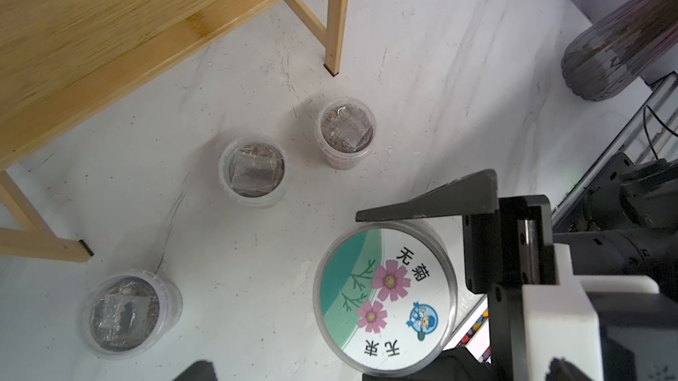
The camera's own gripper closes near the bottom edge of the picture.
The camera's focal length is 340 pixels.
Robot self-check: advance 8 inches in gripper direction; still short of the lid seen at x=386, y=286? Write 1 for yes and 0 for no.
0
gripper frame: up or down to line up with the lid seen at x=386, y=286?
down
